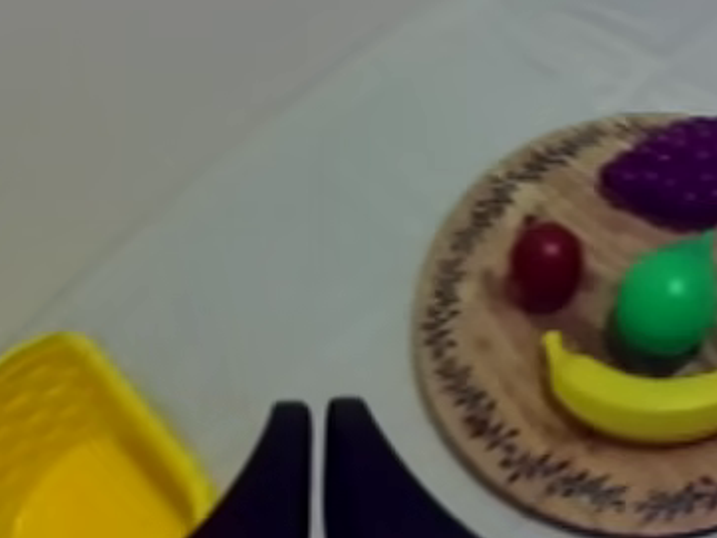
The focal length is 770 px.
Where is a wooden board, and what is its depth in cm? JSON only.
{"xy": [610, 487], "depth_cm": 41.7}
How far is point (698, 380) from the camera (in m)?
0.41
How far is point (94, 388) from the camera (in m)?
0.52
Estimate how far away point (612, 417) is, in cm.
42.1
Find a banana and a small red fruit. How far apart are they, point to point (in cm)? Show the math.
Banana: pixel (648, 409), depth ≈ 40.7 cm
Small red fruit: pixel (547, 259), depth ≈ 48.5 cm
Difference in the image plane ≈ 9.6 cm
Depth difference = 48.5 - 40.7 = 7.8 cm
Straight-line distance = sqrt(difference in the image plane^2 + depth difference^2) = sqrt(9.6^2 + 7.8^2) = 12.4 cm
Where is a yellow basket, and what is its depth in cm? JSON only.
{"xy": [54, 491], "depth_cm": 54.5}
